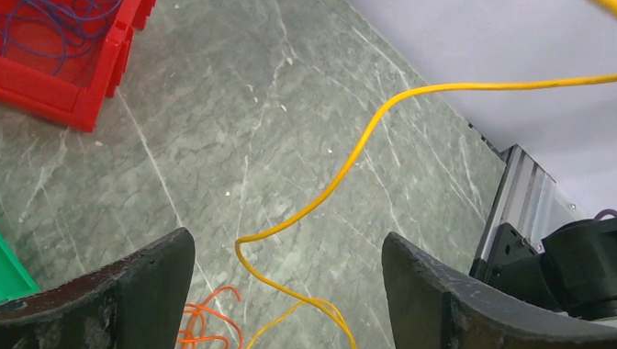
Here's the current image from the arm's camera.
more distant: the spot at pixel (154, 293) or the spot at pixel (378, 143): The spot at pixel (378, 143)
measured distance the spot at pixel (536, 25) to the spot at pixel (378, 143): 29 centimeters
the spot at pixel (611, 286) depth value: 33 centimeters
far object the spot at pixel (269, 261) vs the spot at pixel (74, 230): The spot at pixel (269, 261)
camera distance difference the spot at pixel (536, 25) vs the spot at pixel (329, 298): 21 centimeters
